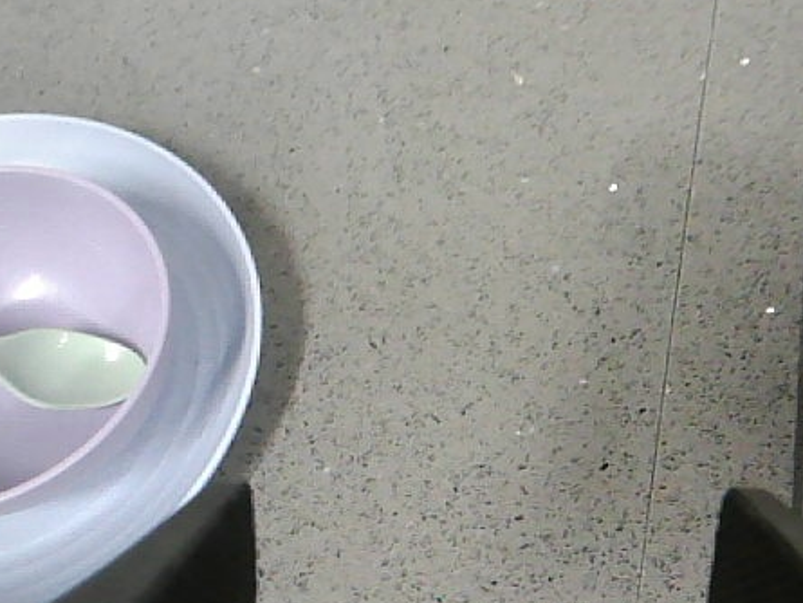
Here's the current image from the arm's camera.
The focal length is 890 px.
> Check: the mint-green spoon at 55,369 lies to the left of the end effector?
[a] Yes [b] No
a
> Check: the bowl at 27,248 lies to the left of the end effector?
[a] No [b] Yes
b
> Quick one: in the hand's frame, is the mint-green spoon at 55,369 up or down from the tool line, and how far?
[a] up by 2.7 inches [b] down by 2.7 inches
b
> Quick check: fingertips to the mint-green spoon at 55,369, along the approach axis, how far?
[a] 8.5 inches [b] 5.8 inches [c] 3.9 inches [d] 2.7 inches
a
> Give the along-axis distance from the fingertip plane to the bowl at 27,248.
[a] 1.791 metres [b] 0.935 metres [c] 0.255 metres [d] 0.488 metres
c
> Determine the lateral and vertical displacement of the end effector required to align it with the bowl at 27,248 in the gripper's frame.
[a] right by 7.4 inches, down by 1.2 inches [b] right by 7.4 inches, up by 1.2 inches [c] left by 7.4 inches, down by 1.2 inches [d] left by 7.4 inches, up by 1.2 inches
c
